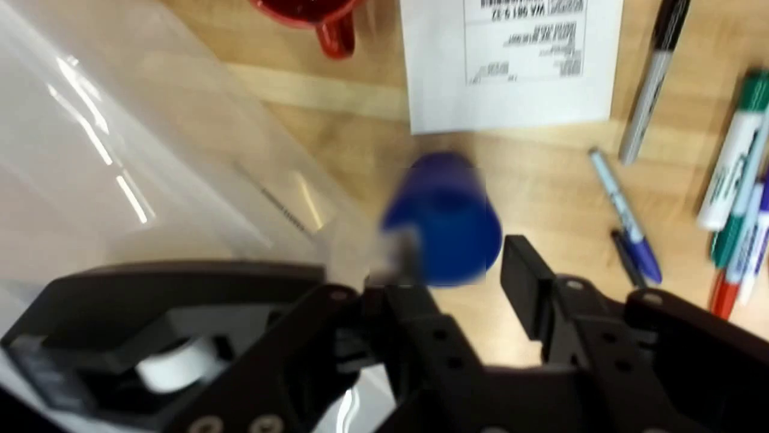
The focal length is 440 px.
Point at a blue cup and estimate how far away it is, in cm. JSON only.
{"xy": [459, 240], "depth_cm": 29.7}
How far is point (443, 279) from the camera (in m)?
0.310
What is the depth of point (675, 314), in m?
0.112
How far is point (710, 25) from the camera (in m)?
0.287
